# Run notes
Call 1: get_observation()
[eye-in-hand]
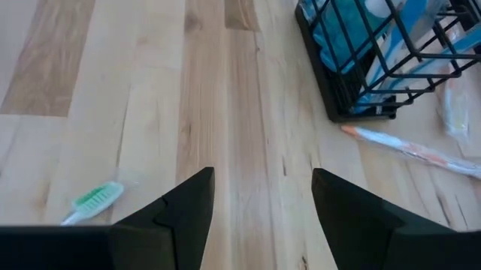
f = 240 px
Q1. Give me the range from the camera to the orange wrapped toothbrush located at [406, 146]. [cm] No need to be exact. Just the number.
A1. 25

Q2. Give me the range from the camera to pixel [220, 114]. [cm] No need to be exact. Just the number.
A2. 22

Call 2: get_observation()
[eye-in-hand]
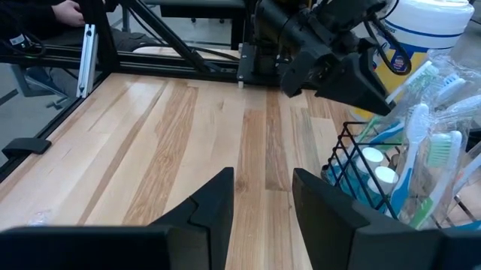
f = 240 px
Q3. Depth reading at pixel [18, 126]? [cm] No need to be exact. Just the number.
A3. 155

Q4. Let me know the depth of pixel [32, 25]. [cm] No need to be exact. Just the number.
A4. 93

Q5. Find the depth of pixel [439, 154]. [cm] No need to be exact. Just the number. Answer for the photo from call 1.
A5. 26

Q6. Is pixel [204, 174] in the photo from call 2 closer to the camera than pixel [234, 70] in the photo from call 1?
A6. no

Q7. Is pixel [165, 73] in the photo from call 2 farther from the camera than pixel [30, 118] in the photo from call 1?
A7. yes

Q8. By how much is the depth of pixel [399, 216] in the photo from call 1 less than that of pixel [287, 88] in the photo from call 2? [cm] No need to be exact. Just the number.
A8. 19

